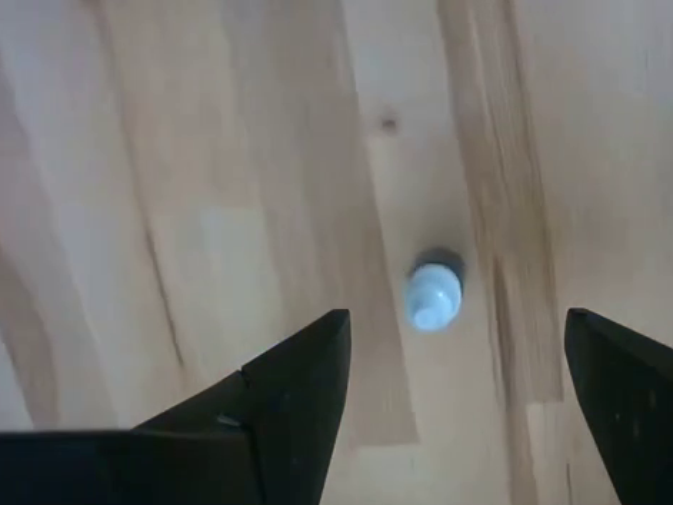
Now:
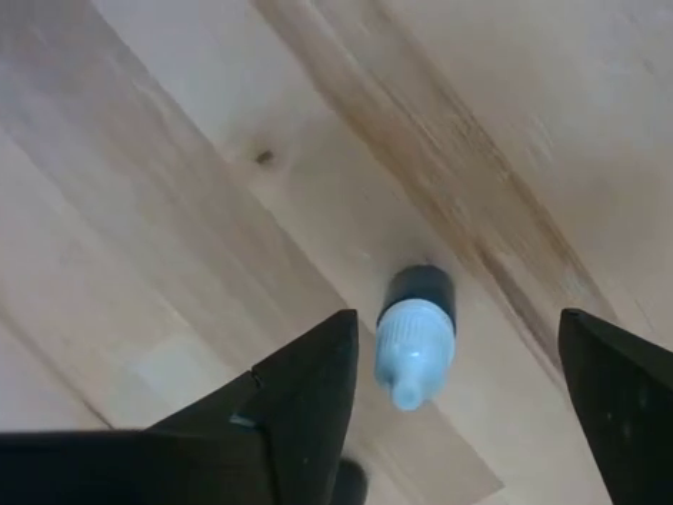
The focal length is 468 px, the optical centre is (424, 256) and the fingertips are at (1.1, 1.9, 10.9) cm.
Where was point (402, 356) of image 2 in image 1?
[430, 295]
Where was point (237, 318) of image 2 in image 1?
[300, 223]
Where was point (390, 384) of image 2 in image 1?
[416, 308]
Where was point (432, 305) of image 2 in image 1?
[455, 277]
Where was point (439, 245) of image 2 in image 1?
[470, 243]
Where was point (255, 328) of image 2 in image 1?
[309, 238]
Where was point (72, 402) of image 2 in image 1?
[137, 226]
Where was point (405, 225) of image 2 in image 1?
[455, 218]
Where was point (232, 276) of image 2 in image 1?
[315, 192]
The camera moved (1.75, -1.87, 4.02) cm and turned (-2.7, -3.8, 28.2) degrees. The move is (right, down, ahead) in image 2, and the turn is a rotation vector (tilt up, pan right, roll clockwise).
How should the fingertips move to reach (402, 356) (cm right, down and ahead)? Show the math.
In image 1: (430, 295)
Lens distortion: small
With the camera's turn undone = (430, 295) rotated by (2.7, 3.8, -28.2) degrees = (472, 259)
Shift in y = 259 - 356 = -97 px
Pixels from centre = 259 - 256 = 3 px
Depth = (focal length × move down - pixels from centre × move ahead) / shift = (468 × (-1.87) - 3 × 4.02) / (-97) = (-875.16 - 12.06) / (-97) = -887.22 / (-97) = 9.1 cm
Right of the camera = (x - centre x) × depth / focal length = (402 - 424) × 9.1 / 468 = -0.4 cm
Down from the camera = (y - centre y) × depth / focal length = (356 - 256) × 9.1 / 468 = 1.9 cm
From the fingertips = (right, down, depth) - fingertips = (-0.4, 1.9, 9.1) - (1.1, 1.9, 10.9) = (-1.5, 0.0, -1.8) cm
Would closing now pinch that exact spot? yes
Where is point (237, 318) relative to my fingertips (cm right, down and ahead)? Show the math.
In image 1: (300, 223)
Lens distortion: small
With the camera's turn undone = (300, 223) rotated by (2.7, 3.8, -28.2) degrees = (325, 257)
Shift in x = 325 - 237 = 88 px
Pixels from centre = 325 - 424 = -99 px
Depth = (focal length × move right - pixels from centre × move ahead) / shift = (468 × 1.75 - (-99) × 4.02) / 88 = (819 - (-397.98)) / 88 = 1216.98 / 88 = 13.8 cm
Right of the camera = (x - centre x) × depth / focal length = (237 - 424) × 13.8 / 468 = -5.5 cm
Down from the camera = (y - centre y) × depth / focal length = (318 - 256) × 13.8 / 468 = 1.8 cm
From the fingertips = (right, down, depth) - fingertips = (-5.5, 1.8, 13.8) - (1.1, 1.9, 10.9) = (-6.6, -0.1, 2.9) cm
Would closing now pinch that exact spot? no
